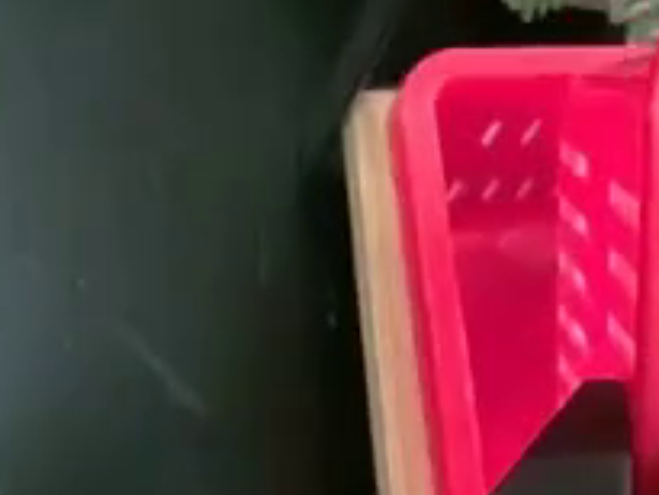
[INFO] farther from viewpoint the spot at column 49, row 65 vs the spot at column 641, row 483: spot at column 49, row 65
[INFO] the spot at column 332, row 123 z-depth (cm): 26.8
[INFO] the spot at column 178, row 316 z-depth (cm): 25.1
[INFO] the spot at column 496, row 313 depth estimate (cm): 18.7
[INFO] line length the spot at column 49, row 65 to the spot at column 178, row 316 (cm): 6.5
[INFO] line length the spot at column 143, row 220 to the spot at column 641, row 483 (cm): 18.5
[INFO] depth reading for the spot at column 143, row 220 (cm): 25.5
